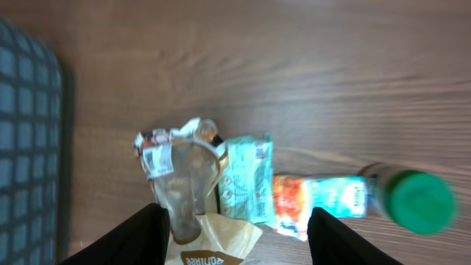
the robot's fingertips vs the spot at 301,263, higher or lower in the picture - higher
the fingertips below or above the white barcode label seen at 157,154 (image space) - below
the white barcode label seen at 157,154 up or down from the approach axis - down
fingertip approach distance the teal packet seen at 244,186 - 184mm
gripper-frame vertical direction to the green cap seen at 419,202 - down
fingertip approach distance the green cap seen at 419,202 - 122mm
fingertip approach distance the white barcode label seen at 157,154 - 193mm
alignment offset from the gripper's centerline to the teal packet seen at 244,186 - 11mm to the right, 132mm down
